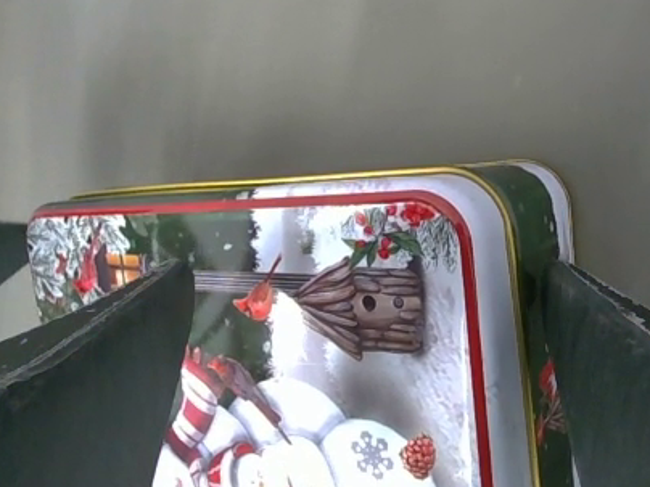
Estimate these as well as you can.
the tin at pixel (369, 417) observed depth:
14.0 cm
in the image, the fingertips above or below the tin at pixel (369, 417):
above
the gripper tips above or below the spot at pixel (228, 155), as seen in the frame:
below
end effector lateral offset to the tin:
0.1 cm to the right
